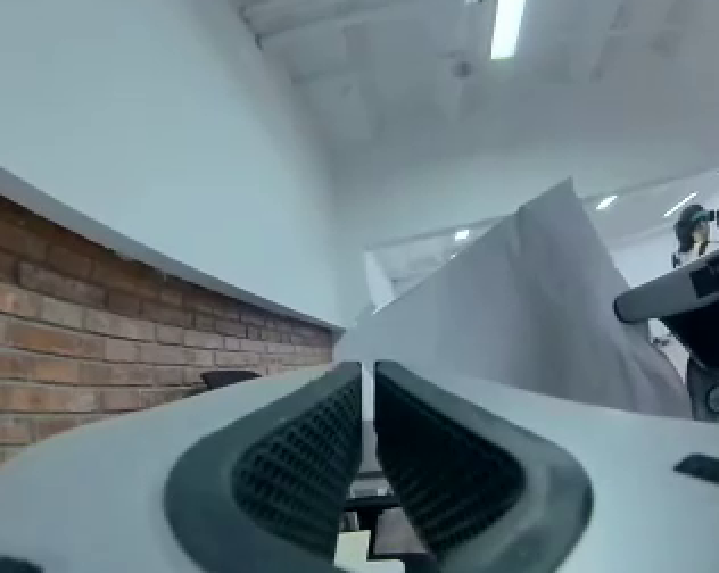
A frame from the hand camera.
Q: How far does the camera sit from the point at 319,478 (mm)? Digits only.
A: 98
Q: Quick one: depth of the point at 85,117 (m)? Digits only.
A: 0.531
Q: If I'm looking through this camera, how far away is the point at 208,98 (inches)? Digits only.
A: 40.9
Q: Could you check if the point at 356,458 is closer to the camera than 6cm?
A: nope
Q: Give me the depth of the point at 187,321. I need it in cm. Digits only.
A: 106.6
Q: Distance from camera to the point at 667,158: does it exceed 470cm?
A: nope
